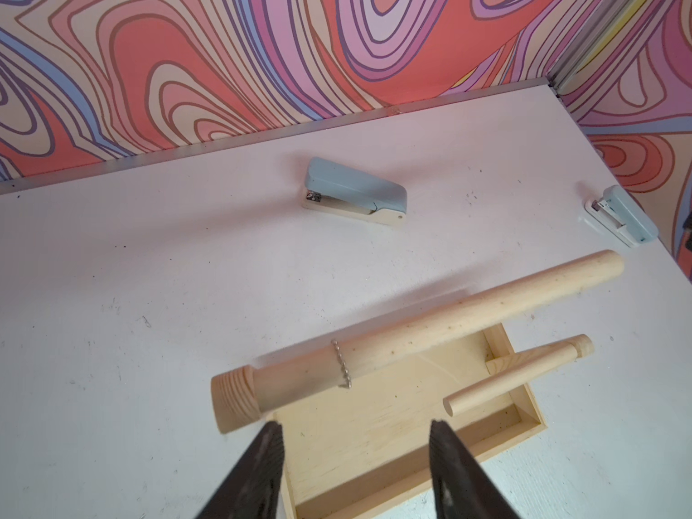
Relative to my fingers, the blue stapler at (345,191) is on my left.
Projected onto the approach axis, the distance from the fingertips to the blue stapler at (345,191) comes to 34 centimetres.
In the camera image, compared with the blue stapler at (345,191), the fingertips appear lower.
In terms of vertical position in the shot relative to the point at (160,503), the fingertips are further up.
